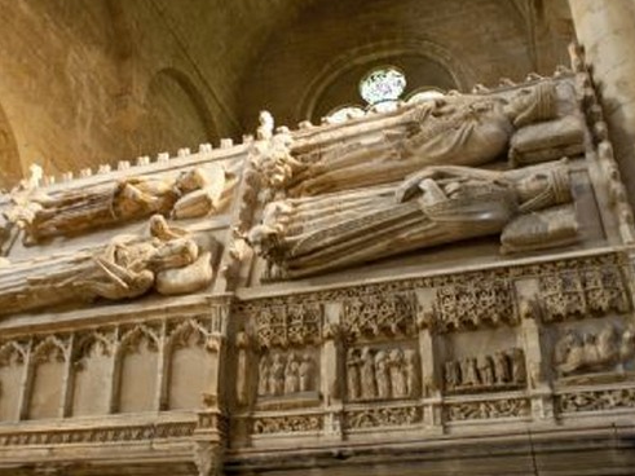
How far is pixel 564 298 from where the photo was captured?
4.13 m

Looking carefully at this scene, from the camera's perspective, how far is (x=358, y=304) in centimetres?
451

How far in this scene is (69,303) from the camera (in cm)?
533

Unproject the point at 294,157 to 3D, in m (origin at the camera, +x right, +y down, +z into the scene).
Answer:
(-0.18, -0.59, 5.69)

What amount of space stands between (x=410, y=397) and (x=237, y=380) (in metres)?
0.98

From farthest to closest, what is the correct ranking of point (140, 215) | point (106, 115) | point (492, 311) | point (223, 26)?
1. point (223, 26)
2. point (106, 115)
3. point (140, 215)
4. point (492, 311)

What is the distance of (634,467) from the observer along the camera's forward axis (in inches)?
142

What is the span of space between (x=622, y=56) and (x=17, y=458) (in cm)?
466

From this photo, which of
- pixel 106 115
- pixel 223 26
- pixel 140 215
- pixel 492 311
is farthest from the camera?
pixel 223 26

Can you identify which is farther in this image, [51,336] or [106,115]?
[106,115]

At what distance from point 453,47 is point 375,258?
13.3 meters

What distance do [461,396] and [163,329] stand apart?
1.86 m

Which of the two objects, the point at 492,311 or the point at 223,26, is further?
the point at 223,26

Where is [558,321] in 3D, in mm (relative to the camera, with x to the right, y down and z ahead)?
(1196, 420, 4111)

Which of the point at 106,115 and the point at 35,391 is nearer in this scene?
the point at 35,391

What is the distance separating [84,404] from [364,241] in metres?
2.00

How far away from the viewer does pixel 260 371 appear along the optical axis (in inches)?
177

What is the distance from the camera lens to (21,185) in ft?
21.6

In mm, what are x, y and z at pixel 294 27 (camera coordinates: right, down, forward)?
(-581, -4940, 18398)

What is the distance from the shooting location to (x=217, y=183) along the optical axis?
19.1 ft

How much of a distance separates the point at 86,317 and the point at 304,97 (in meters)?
13.1

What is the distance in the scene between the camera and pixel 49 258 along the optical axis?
5.51m

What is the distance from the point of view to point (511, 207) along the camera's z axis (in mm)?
4584
